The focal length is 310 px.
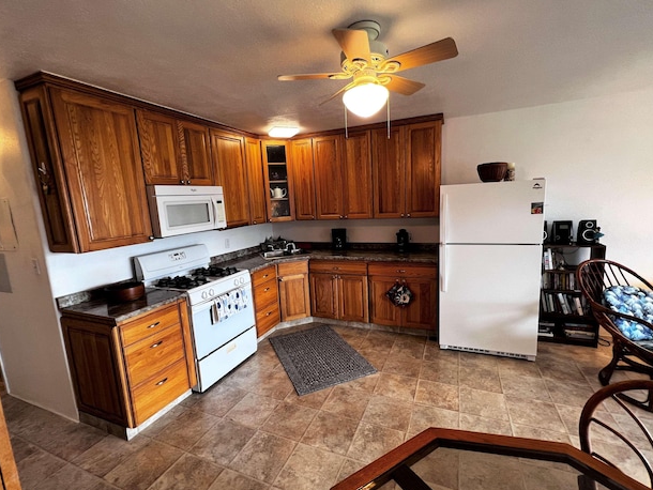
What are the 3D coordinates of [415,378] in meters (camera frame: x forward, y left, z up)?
(2.70, -0.79, -1.18)

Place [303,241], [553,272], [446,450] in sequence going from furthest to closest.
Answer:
[303,241]
[553,272]
[446,450]

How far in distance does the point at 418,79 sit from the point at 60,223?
269 centimetres

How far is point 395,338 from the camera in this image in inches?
137

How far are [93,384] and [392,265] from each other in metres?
2.82

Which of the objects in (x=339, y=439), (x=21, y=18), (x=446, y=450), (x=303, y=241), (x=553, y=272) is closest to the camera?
(x=446, y=450)

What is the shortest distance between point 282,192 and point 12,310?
2772 mm

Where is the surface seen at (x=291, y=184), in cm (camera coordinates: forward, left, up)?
(405, 45, 79)

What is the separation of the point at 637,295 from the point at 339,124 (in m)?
3.19

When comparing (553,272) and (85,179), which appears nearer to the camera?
(85,179)

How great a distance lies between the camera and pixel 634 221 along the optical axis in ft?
9.85

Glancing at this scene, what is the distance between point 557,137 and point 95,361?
14.8 ft

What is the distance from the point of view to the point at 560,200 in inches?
126

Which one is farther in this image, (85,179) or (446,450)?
(85,179)

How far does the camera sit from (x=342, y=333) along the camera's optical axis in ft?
12.0

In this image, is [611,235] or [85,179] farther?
[611,235]

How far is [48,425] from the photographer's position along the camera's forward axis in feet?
7.71

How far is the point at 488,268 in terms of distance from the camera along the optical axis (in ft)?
9.41

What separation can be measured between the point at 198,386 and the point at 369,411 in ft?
4.76

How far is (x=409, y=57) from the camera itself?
4.85ft

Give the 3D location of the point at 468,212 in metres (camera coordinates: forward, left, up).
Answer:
(2.85, -1.32, 0.30)

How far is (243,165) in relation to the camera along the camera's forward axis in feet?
11.8

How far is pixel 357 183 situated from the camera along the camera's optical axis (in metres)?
3.74
